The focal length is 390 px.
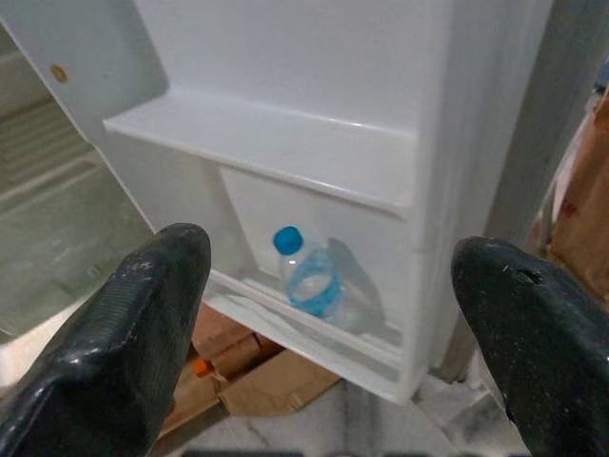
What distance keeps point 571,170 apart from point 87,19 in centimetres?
84.0

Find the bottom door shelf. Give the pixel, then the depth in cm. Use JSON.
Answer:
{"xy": [314, 344], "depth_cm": 49.5}

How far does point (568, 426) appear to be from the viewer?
62 millimetres

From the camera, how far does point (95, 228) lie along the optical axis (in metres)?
0.64

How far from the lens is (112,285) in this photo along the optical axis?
6.6 cm

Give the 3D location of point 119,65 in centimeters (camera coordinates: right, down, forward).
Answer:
(-17.0, -14.8, 34.5)

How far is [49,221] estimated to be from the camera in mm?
588

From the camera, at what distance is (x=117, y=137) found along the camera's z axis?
37.3cm

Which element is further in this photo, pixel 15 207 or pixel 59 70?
pixel 15 207

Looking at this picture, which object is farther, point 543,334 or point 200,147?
point 200,147

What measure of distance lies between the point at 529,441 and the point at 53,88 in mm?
391

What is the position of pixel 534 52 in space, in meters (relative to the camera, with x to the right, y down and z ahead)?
(0.122, -0.094, 0.204)

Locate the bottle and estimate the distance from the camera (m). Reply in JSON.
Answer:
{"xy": [309, 276], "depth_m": 0.409}

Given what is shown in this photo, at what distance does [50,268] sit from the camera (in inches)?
25.15

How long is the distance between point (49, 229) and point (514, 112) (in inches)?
25.47

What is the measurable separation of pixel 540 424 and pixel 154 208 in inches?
17.37

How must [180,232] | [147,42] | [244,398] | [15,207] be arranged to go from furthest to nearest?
[244,398]
[15,207]
[147,42]
[180,232]

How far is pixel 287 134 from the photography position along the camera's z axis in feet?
0.92

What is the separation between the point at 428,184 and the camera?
0.726ft
